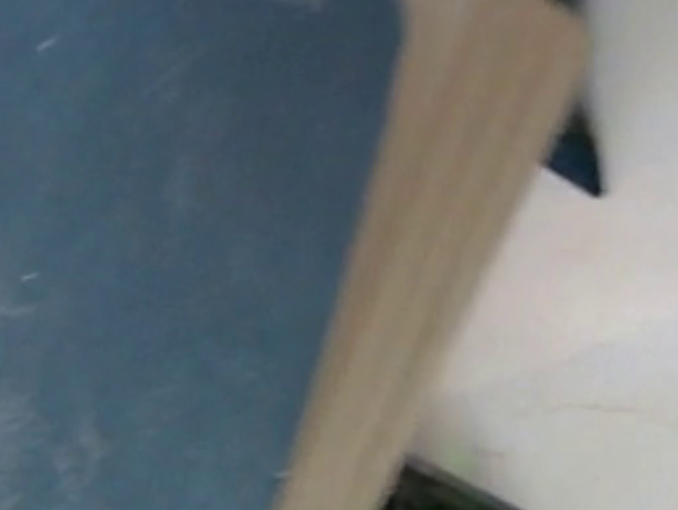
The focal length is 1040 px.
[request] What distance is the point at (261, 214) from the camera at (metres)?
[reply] 0.107 metres
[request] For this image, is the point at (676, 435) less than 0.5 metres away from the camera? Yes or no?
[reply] yes
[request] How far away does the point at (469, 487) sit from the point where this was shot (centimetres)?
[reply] 47.9 centimetres
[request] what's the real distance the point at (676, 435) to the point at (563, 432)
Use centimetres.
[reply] 7.0 centimetres
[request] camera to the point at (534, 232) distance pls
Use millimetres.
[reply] 348 millimetres
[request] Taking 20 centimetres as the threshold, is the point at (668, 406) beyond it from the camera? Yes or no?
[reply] yes
